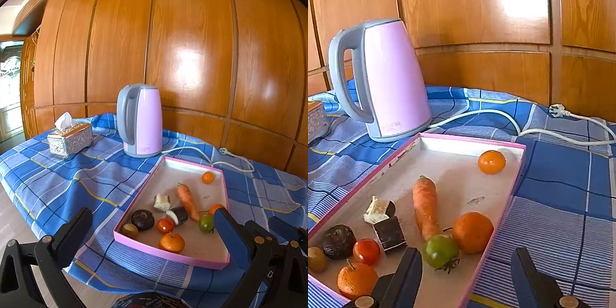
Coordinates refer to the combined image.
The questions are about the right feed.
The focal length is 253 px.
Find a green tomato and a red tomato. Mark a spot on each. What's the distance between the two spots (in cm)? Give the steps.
Green tomato: pixel (440, 251), depth ≈ 22.0 cm
Red tomato: pixel (366, 251), depth ≈ 22.8 cm
Offset across the image ≈ 7.4 cm
Depth offset = 22.8 - 22.0 = 0.8 cm
Distance = √(offset across the image² + depth offset²) = √(7.4² + 0.8²) = 7.4 cm
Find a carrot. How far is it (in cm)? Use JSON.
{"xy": [425, 206], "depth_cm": 27.4}
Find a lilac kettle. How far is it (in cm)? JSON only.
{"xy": [384, 79], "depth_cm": 41.3}
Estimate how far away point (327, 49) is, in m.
0.675
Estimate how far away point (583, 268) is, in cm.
22.3
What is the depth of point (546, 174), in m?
0.355
